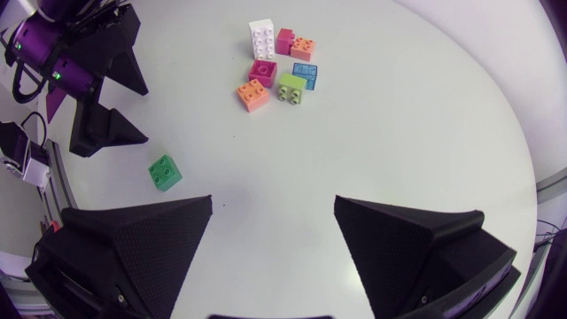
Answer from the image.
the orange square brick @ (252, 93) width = 3.1 centimetres
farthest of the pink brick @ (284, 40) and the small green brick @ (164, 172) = the pink brick
